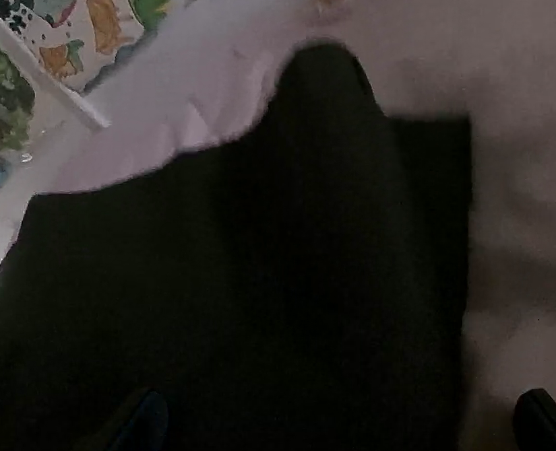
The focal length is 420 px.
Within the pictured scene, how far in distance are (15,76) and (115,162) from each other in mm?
369

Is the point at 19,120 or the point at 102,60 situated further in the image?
the point at 19,120

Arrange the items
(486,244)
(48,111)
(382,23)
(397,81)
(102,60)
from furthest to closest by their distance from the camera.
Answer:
1. (48,111)
2. (102,60)
3. (382,23)
4. (397,81)
5. (486,244)

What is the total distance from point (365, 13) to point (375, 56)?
9.4cm

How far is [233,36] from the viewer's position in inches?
21.02

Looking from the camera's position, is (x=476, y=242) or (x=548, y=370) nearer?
(x=548, y=370)

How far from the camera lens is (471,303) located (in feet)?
0.402

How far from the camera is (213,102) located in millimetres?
441

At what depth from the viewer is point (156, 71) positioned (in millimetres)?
591

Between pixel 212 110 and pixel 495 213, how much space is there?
35.4cm

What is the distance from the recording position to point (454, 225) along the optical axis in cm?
13.8

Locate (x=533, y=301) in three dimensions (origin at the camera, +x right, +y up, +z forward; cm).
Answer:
(7.7, -2.2, 10.8)

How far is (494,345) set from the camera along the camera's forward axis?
10.9cm

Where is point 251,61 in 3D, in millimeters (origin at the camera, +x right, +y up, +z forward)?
(-34, 184, 442)

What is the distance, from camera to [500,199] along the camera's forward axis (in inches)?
5.24

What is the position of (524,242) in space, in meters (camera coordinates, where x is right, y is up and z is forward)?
(0.080, -0.004, 0.119)

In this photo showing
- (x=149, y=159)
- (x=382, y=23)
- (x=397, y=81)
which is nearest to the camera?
(x=397, y=81)

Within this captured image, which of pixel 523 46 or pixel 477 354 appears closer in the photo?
pixel 477 354

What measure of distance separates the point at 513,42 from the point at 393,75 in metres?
0.080

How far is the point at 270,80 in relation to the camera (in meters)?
0.396

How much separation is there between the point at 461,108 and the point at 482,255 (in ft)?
0.241

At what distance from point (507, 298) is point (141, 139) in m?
0.461

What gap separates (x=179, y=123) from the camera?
0.454 m
